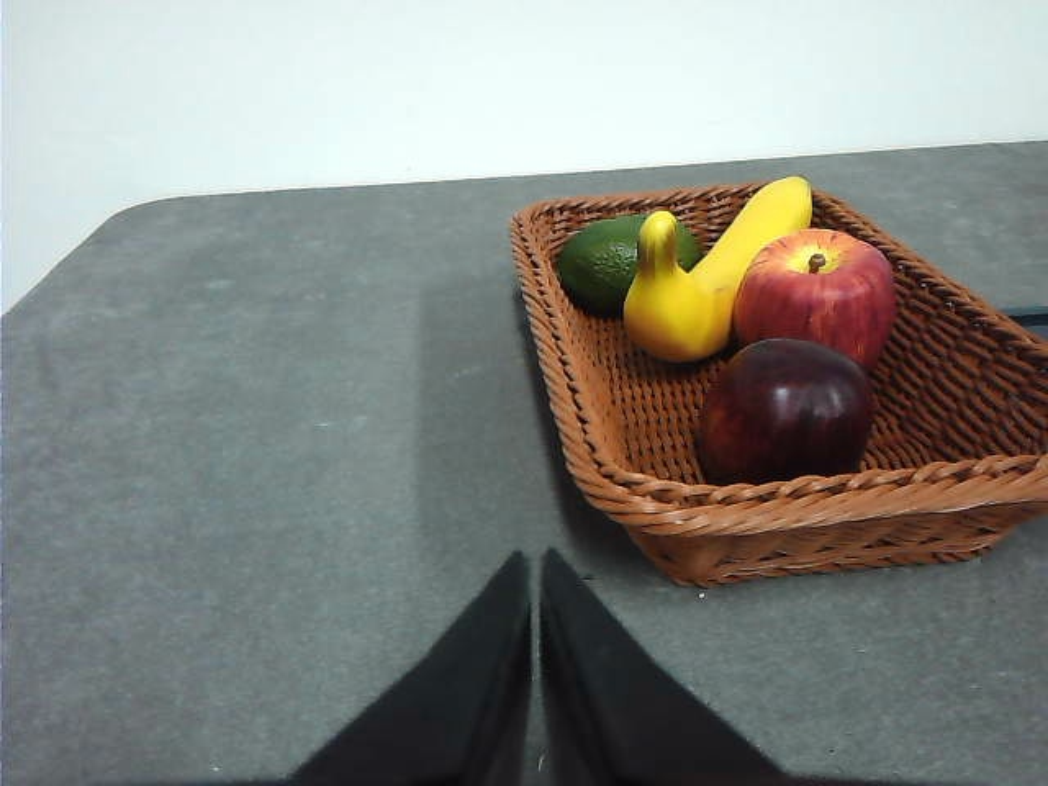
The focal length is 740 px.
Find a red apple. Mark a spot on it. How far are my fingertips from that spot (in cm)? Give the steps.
Where the fingertips would meet: pixel (542, 573), depth ≈ 12.3 cm
Red apple: pixel (817, 293), depth ≈ 32.0 cm
Ahead = object depth - fingertip depth = 32.0 - 12.3 = 19.7 cm
Right of the fingertips ≈ 12.0 cm
Down from the fingertips ≈ -7.3 cm
Distance = √(ahead² + right² + down²) = √(19.7² + 12.0² + (-7.3)²) = 24.2 cm
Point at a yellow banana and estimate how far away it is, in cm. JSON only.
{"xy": [713, 271], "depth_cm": 37.5}
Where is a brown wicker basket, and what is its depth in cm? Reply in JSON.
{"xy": [655, 493], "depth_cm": 22.4}
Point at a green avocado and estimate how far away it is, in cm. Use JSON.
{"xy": [606, 264], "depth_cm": 41.3}
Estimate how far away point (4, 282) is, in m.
0.70
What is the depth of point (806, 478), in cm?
22.5
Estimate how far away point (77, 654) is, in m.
0.26
